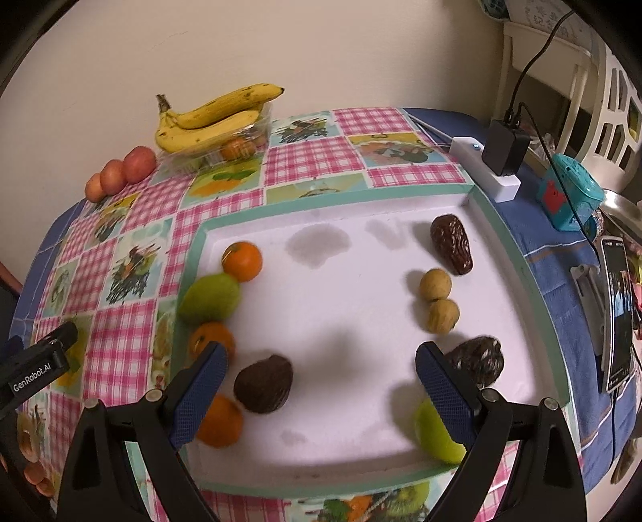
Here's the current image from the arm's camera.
farther one between the dark avocado seen at [264, 384] and the black charger seen at [504, 147]: the black charger
greater camera distance (the green fruit seen at [435, 436], the green mango seen at [210, 298]): the green mango
the bananas seen at [213, 121] depth from viewpoint: 0.314 m
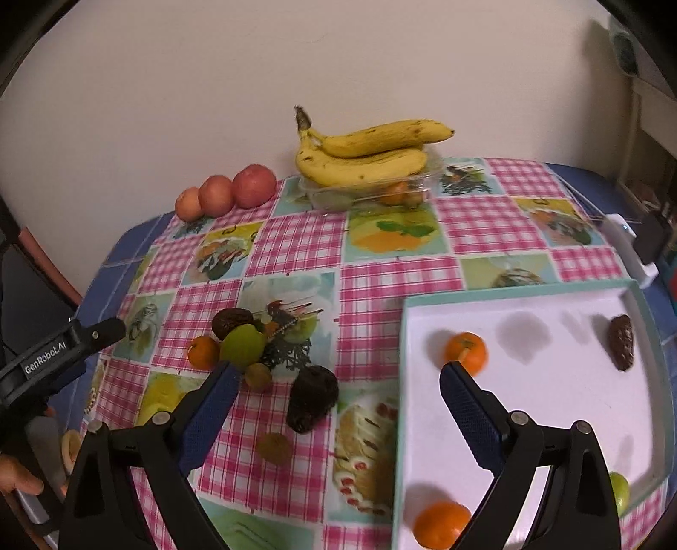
farther one between the spot at pixel [212, 250] and the green pear seen at [242, 346]: the spot at pixel [212, 250]
greater camera distance (the spot at pixel [302, 490], the spot at pixel [552, 332]): the spot at pixel [552, 332]
the white tray seen at [552, 382] depth from viewpoint: 0.154 m
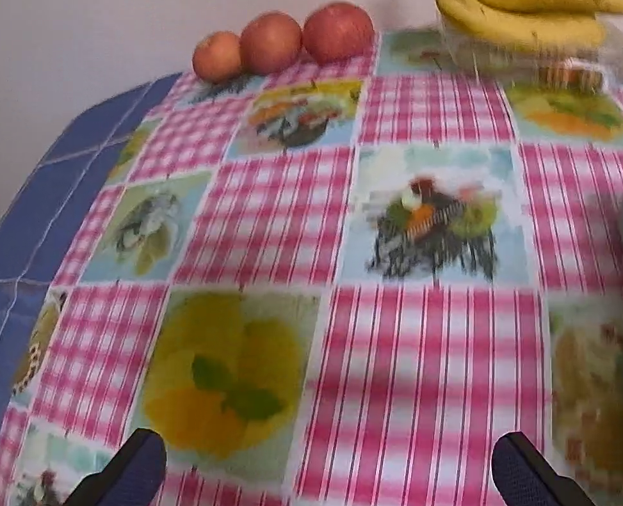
farther one between the spot at pixel [211, 255] and the spot at pixel [514, 382]: the spot at pixel [211, 255]
greater camera distance (the spot at pixel [614, 503], the spot at pixel [227, 446]): the spot at pixel [227, 446]
the spot at pixel [34, 445] depth from viewpoint: 0.234 m
